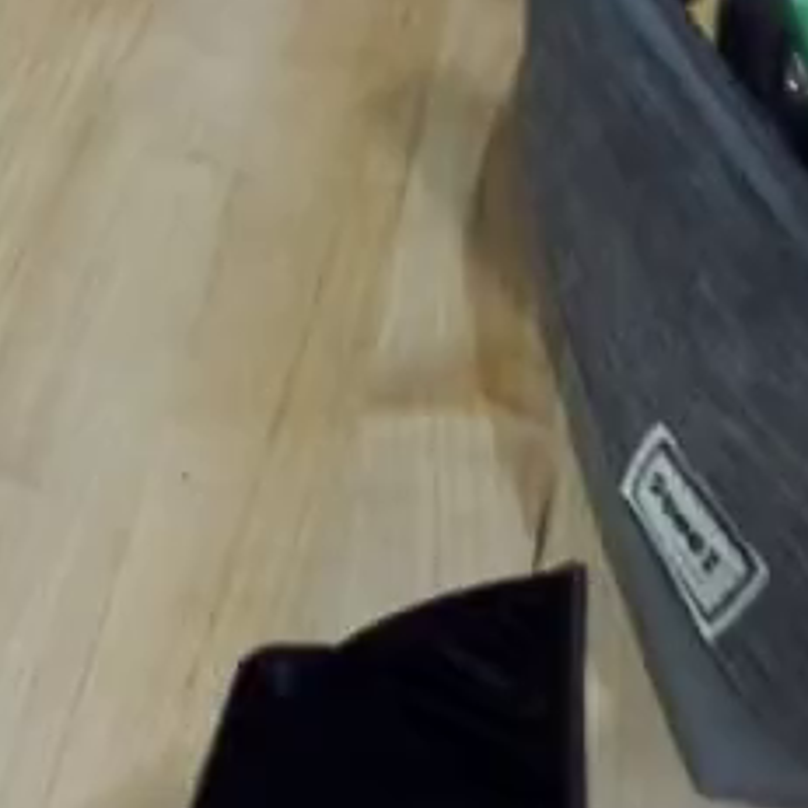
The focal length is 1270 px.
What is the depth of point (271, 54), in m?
0.361
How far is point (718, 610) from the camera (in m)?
0.242
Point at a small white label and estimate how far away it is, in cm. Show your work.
Location: (715, 561)
Edges: (642, 442), (740, 611)
Span in the image = √((740 - 642)² + (611 - 442)²) = 195 px
Physical span ≈ 3.9 cm
Distance from the camera = focal length · physical span / span in the image = 1270 · 3.9 / 195 = 25.4 cm
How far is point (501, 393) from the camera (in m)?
0.307
